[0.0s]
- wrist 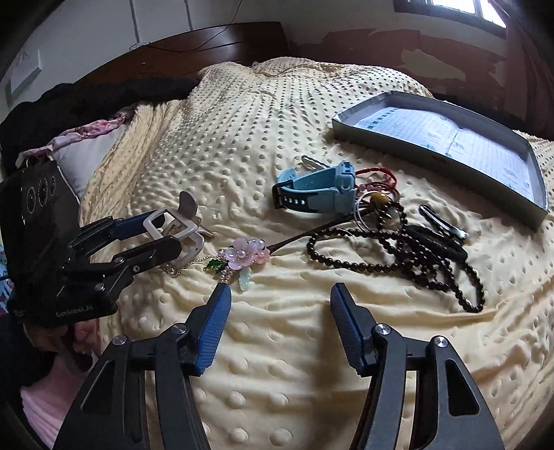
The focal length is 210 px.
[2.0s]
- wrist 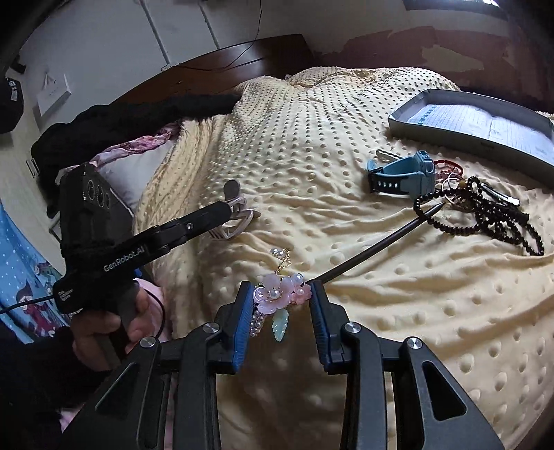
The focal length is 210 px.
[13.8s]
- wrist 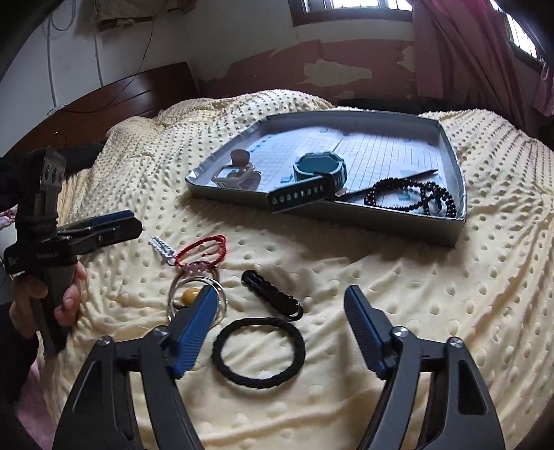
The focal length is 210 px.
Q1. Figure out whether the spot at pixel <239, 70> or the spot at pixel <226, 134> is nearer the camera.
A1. spot at pixel <226, 134>

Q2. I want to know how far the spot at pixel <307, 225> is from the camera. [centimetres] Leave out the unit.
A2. 19.7

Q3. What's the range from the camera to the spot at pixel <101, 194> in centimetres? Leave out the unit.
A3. 30.4

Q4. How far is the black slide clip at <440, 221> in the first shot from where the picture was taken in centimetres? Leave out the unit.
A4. 15.4

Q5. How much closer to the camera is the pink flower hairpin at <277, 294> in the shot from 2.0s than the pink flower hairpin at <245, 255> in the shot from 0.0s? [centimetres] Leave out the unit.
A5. 3.9

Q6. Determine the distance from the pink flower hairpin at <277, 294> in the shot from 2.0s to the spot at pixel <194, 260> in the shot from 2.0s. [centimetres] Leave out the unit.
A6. 19.9

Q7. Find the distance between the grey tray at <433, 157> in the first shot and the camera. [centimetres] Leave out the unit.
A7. 19.0

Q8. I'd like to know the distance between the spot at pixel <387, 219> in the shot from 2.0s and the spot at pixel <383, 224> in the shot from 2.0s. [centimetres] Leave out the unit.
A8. 0.7

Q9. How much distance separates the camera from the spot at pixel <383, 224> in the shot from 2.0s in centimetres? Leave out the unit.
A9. 16.0

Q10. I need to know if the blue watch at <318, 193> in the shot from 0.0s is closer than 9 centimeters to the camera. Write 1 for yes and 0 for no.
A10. 0

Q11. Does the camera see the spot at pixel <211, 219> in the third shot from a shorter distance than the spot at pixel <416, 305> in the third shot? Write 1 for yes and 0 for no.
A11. 0

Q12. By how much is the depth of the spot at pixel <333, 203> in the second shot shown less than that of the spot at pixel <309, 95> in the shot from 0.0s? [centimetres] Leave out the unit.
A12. 18.0

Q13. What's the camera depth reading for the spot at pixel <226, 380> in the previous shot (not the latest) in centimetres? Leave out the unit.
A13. 12.5

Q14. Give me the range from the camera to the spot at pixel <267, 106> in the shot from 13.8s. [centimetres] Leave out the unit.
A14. 46.9

